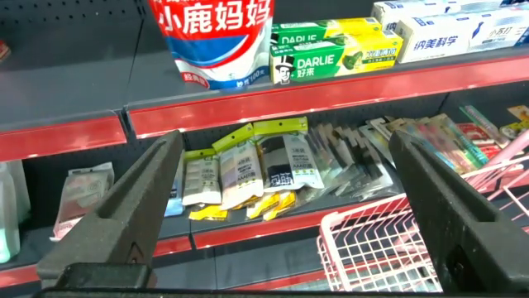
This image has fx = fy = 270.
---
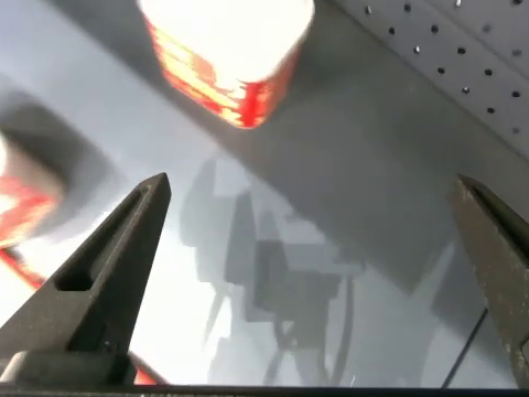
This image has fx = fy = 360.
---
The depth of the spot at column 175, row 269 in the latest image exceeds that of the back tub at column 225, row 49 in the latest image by 3.1 centimetres.
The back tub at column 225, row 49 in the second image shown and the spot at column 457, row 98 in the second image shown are 17.3 centimetres apart.
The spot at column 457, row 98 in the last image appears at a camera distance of 25.8 centimetres.
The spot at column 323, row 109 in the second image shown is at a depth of 25.8 centimetres.
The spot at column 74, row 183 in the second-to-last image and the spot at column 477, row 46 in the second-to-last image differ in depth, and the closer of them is the spot at column 477, row 46 in the second-to-last image.
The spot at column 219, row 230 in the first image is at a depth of 65.5 centimetres.
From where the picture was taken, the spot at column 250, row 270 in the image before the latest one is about 94.5 centimetres away.
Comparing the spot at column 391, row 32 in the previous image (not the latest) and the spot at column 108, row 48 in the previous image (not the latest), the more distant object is the spot at column 108, row 48 in the previous image (not the latest).
